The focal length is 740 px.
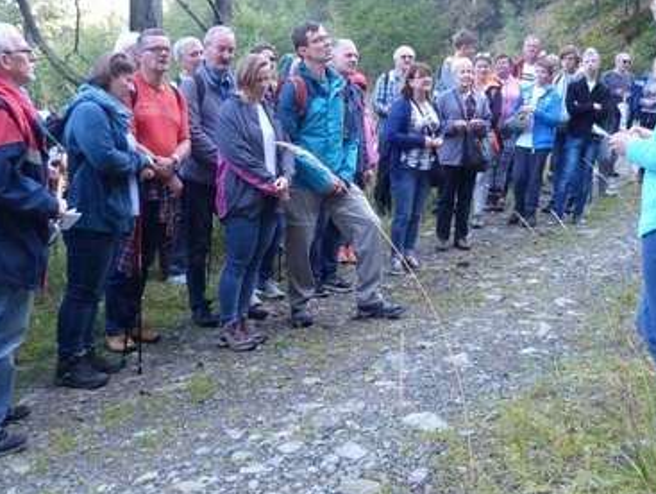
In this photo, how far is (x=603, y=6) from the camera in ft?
104

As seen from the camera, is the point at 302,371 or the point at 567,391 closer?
the point at 567,391

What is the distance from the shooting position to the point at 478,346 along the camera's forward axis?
5.20 metres

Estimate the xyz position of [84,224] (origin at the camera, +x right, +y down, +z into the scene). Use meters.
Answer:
(-1.62, -0.15, 5.00)

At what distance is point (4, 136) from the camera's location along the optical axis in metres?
3.92

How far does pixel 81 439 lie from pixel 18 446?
0.33 m

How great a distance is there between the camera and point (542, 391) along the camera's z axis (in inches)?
167

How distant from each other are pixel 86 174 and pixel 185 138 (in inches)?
52.5

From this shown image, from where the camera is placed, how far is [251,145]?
5.57m

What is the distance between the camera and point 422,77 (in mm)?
7752

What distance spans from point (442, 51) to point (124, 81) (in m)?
37.7

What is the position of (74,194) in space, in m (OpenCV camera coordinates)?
(-1.73, -0.36, 5.08)

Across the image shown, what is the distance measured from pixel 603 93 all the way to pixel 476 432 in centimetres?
707

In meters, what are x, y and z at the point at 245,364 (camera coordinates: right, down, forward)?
(-0.58, 0.83, 5.31)

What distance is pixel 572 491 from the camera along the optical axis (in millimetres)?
2921

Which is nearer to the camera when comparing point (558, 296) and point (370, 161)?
point (558, 296)

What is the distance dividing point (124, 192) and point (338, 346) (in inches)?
74.9

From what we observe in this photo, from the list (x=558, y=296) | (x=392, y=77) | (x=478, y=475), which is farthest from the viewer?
(x=392, y=77)

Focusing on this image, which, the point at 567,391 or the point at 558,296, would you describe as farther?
the point at 558,296

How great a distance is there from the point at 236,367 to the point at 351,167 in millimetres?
2179

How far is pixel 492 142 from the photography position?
984 centimetres

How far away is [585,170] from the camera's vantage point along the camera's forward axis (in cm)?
975

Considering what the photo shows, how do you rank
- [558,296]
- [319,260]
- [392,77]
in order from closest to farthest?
[558,296] → [319,260] → [392,77]
